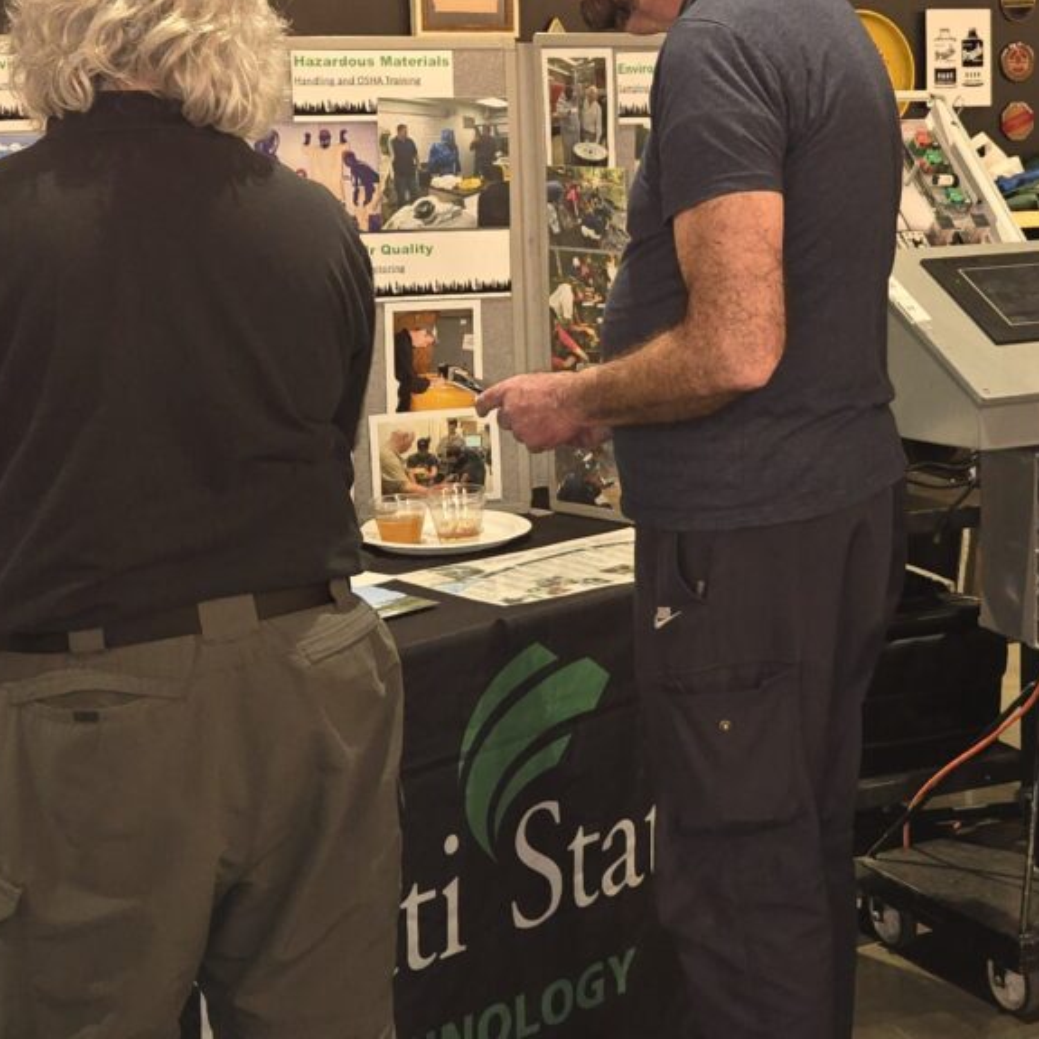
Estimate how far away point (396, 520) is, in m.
2.613
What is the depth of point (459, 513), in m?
2.607
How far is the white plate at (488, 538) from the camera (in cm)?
263.1
